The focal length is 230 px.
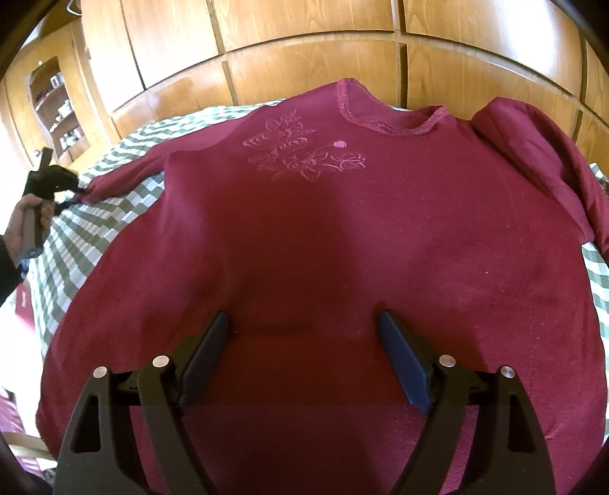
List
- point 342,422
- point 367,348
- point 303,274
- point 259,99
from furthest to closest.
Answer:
point 259,99, point 303,274, point 367,348, point 342,422

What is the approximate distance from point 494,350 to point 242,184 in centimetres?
18.7

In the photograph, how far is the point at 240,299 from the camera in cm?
11.3

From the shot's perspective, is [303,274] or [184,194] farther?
[184,194]

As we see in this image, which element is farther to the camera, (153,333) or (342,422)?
(153,333)

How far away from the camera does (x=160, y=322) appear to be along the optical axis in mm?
107

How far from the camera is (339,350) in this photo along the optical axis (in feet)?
0.31

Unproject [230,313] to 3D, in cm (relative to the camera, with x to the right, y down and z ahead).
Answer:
(-3.7, 2.7, 11.0)

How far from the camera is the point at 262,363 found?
0.09 m

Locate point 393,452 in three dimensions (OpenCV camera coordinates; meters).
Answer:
(0.034, 0.074, 0.062)

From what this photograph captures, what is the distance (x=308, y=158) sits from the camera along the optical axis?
0.587 feet

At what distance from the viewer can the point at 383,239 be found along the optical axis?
0.409 feet

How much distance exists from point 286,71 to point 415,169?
17.81 inches

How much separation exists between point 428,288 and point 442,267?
1.6cm

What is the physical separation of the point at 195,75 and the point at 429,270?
2.402ft

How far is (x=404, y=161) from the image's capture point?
169 millimetres

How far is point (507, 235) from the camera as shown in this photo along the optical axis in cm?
11.6

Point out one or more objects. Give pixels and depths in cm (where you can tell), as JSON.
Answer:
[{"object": "wooden panelled wall", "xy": [305, 50]}, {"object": "green checked bedspread", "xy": [132, 206], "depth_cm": 26.0}]
